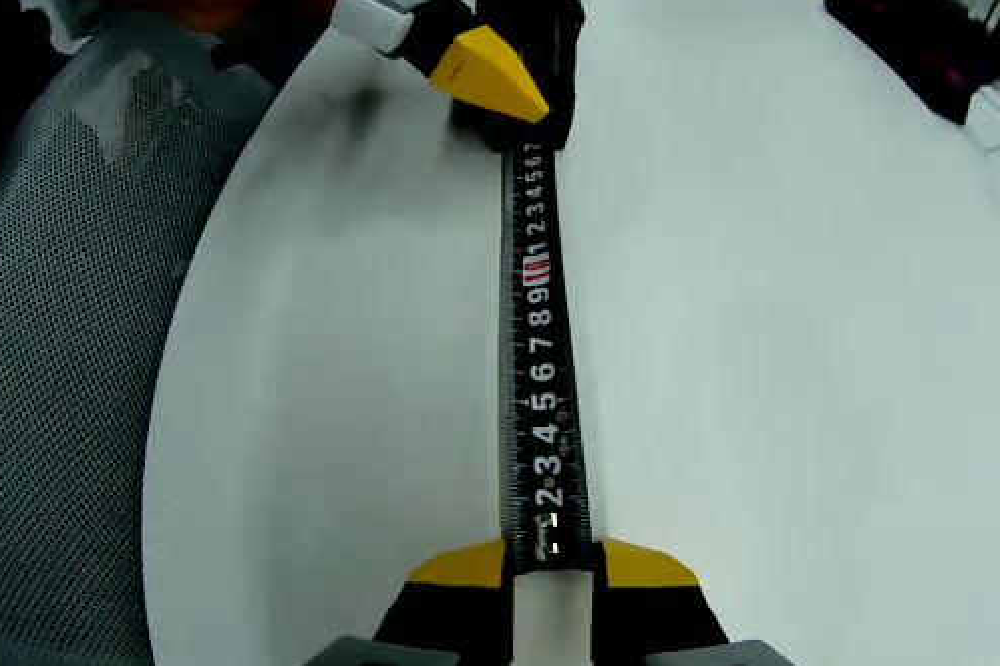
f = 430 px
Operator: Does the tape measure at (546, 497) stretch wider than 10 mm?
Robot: Yes
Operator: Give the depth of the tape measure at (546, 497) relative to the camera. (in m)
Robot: It's roughly 0.109 m from the lens.
